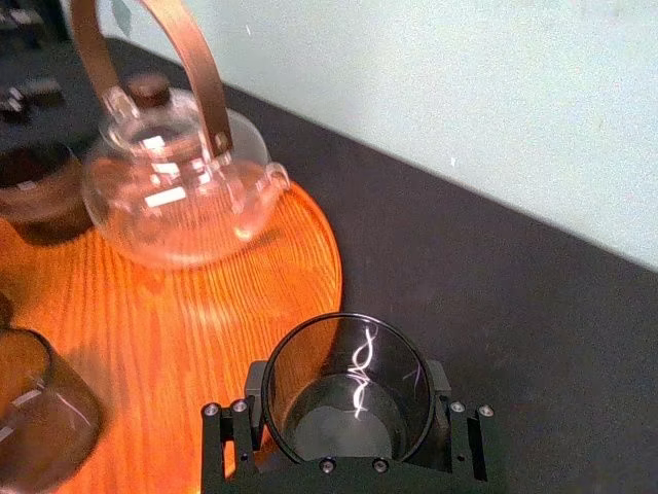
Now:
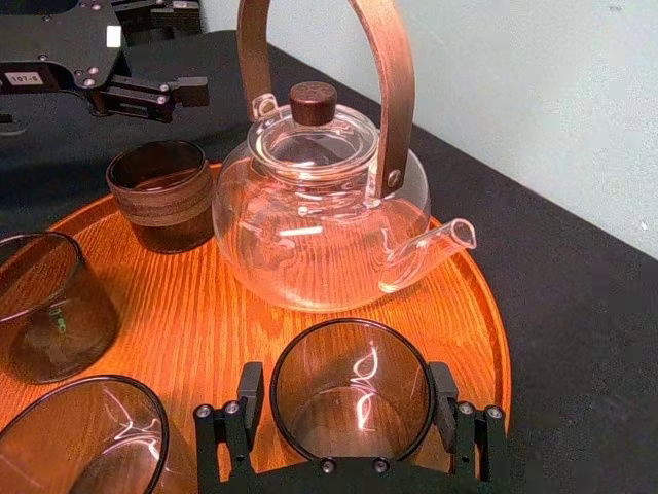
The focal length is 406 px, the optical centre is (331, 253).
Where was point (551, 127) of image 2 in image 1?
[375, 91]
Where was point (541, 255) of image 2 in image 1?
[378, 195]
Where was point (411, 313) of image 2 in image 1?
[271, 254]
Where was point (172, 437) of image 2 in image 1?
[60, 363]
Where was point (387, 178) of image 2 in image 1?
[214, 141]
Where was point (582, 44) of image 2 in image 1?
[378, 22]
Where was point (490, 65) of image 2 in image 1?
[322, 45]
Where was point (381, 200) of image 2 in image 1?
[221, 162]
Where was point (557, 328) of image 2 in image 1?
[387, 247]
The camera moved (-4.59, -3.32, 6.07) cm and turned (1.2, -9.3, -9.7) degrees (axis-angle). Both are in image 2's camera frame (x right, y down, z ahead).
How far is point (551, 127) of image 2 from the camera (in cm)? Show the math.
In image 1: (375, 91)
Lens distortion: small
With the camera's turn undone = (375, 91) rotated by (-1.2, 9.3, 9.7) degrees = (470, 111)
Disparity in x = 470 − 551 = -81 px
Pixels from centre = 470 − 331 = 139 px
Depth = (focal length × move right − pixels from centre × move ahead) ÷ disparity = (406 × (-4.59) − 139 × 6.07) ÷ (-81) = (-1863.54 − 843.73) ÷ (-81) = -2707.27 ÷ (-81) = 33.4 cm
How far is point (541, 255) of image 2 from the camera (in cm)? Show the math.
In image 1: (378, 195)
Lens distortion: small
With the camera's turn undone = (378, 195) rotated by (-1.2, 9.3, 9.7) degrees = (455, 216)
Disparity in x = 455 − 541 = -86 px
Pixels from centre = 455 − 331 = 124 px
Depth = (focal length × move right − pixels from centre × move ahead) ÷ disparity = (406 × (-4.59) − 124 × 6.07) ÷ (-86) = (-1863.54 − 752.68) ÷ (-86) = -2616.22 ÷ (-86) = 30.4 cm
